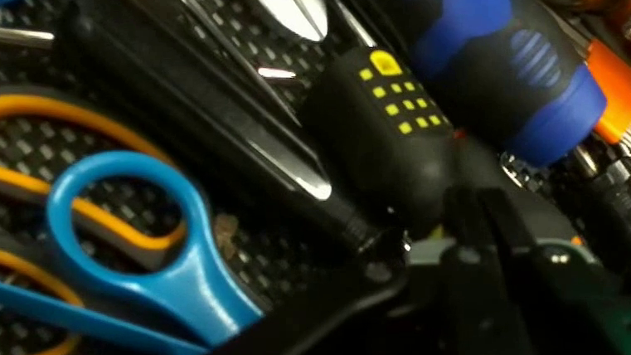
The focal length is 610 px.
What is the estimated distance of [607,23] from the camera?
250 mm

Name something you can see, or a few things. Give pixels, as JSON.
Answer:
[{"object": "plain black handle", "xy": [186, 102]}]

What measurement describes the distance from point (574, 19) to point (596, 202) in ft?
0.255

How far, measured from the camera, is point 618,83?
0.241 m

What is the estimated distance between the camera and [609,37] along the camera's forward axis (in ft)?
0.827

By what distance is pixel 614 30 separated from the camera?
0.250 metres

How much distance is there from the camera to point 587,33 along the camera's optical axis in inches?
9.80

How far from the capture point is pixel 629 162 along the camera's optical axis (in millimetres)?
244

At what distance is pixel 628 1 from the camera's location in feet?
0.779

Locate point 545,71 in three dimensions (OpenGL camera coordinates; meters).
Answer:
(0.081, 0.037, -0.209)

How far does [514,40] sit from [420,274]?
12.4cm

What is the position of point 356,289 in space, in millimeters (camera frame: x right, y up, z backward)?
(7, -21, -110)

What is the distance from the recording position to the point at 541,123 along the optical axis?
21.3 centimetres

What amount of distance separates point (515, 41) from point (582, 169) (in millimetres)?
70
